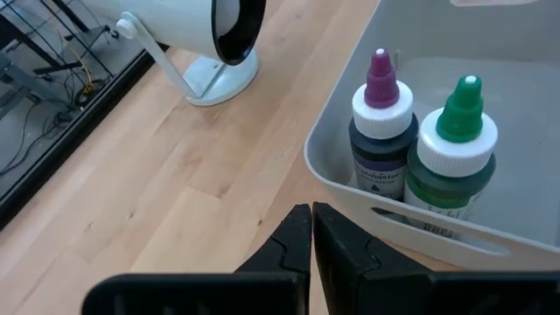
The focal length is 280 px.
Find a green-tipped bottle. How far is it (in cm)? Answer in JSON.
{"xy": [455, 140], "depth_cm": 10.8}
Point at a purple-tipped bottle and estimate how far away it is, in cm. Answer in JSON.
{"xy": [381, 122], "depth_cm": 12.5}
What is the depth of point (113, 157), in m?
0.338
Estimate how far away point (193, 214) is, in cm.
25.4
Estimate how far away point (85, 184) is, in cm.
32.6
